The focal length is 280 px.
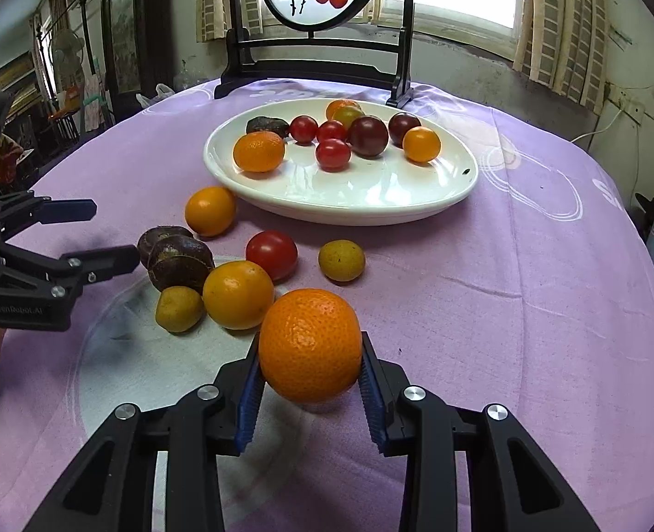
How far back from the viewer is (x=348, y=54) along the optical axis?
0.89 meters

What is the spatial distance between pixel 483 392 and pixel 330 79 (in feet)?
1.66

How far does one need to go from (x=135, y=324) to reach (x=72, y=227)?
17.7 cm

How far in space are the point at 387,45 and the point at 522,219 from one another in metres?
0.34

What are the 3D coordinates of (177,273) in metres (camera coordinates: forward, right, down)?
(0.141, -0.083, 0.004)

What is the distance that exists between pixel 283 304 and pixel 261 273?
4.2 cm

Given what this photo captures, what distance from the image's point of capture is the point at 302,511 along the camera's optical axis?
89mm

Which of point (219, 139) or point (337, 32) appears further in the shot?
point (337, 32)

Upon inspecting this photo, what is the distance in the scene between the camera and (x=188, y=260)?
0.14 meters

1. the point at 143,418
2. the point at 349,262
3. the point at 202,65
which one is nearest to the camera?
the point at 143,418

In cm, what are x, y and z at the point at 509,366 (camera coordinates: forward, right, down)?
(13.4, 10.8, 5.8)

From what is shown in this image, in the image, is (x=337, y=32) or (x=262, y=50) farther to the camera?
(x=262, y=50)

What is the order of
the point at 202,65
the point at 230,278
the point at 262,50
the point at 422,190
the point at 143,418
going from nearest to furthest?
the point at 143,418 < the point at 230,278 < the point at 422,190 < the point at 262,50 < the point at 202,65

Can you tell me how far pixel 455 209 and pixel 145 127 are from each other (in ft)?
1.52

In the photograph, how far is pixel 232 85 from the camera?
478 mm

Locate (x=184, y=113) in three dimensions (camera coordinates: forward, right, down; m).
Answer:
(0.384, -0.236, -0.258)

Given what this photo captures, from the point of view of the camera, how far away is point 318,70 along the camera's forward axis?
0.43 m

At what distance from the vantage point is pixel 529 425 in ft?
0.35

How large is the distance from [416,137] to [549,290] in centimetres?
18.3

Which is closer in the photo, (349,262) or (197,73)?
(349,262)

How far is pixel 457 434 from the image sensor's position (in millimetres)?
64

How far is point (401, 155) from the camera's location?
276mm

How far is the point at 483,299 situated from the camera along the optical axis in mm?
167
